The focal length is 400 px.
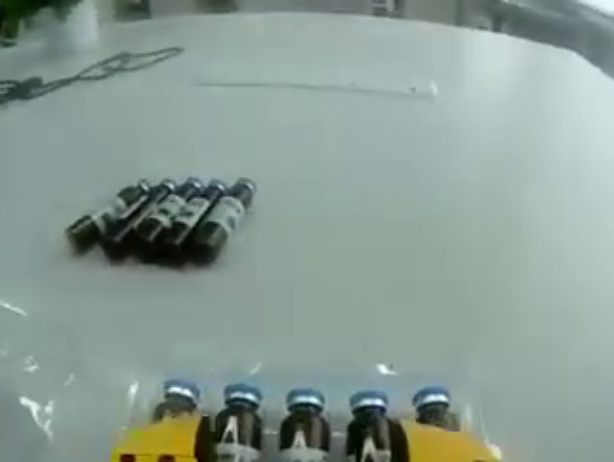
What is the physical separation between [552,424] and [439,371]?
0.060 meters

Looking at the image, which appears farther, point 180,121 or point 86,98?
point 86,98

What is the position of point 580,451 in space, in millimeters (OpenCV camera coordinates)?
(117, 95, 124)

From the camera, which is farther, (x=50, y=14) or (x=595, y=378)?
(x=50, y=14)

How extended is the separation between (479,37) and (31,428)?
99.5 cm

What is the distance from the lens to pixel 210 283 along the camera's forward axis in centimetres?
21.1

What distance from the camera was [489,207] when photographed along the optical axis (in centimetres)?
26.4

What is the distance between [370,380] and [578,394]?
0.335 ft

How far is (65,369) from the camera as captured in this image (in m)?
0.162

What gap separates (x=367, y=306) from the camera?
19.8 cm

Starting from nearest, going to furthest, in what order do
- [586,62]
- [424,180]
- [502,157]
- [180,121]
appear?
[424,180], [502,157], [180,121], [586,62]

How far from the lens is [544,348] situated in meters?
0.170

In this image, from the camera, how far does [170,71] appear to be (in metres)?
0.531

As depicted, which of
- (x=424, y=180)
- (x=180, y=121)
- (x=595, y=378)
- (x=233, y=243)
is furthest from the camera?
(x=180, y=121)

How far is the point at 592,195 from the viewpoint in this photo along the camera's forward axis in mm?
279

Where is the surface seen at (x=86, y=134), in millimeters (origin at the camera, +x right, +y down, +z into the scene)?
(-234, -101, 373)

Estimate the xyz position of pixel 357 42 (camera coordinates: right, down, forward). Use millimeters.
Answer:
(88, -330, 651)

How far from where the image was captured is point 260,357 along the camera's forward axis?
0.571 feet

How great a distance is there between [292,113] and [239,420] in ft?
1.098

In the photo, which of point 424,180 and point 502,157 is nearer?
point 424,180

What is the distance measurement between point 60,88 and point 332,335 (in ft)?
1.939

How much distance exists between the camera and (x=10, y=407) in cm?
14.0

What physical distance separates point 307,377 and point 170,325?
0.238ft
